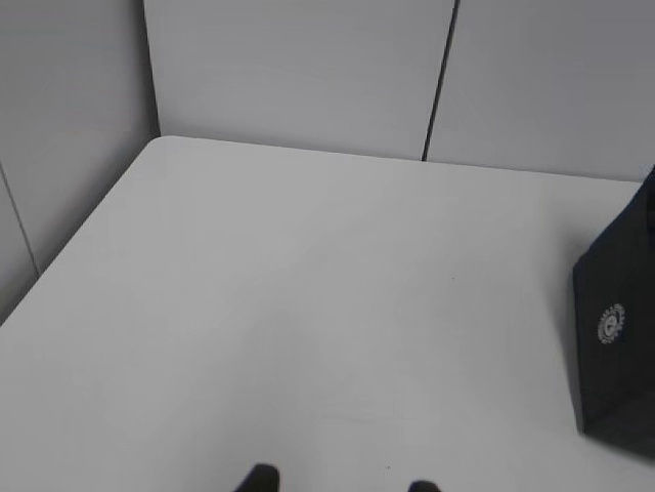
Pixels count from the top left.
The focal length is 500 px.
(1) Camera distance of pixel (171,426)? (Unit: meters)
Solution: It's roughly 0.372 m from the lens.
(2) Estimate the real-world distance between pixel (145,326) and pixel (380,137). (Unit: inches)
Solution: Around 16.7 in.
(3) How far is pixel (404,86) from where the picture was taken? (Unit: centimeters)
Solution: Its depth is about 67.4 cm.
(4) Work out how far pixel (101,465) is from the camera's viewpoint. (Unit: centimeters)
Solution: About 34.6 cm from the camera.
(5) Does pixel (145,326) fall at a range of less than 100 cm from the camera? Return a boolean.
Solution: true
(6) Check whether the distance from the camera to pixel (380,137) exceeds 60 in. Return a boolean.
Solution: false
